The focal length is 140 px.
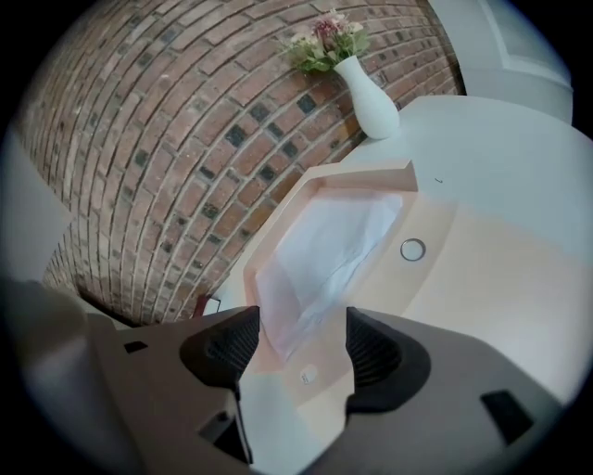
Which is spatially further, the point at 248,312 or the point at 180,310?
the point at 180,310

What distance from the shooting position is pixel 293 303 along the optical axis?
214 millimetres

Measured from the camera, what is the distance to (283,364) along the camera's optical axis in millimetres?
162

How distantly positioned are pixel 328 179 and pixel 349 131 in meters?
0.236

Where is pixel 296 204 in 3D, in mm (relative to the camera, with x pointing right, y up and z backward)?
(-9, 81, -309)

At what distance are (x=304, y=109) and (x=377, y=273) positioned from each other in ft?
1.341

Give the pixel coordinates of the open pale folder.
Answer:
(473, 269)

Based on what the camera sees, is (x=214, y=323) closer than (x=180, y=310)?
Yes

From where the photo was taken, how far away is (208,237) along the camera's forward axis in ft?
1.276

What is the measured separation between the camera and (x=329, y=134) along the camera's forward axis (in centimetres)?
33.7

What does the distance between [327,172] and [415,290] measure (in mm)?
237

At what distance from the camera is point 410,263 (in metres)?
0.138

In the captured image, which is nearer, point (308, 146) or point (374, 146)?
point (374, 146)

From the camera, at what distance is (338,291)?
0.590ft

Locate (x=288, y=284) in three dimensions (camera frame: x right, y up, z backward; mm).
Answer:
(-20, -78, -244)

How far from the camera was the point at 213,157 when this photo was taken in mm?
286

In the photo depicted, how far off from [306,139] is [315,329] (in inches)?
16.64

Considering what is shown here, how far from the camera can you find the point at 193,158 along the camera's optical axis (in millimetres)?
268
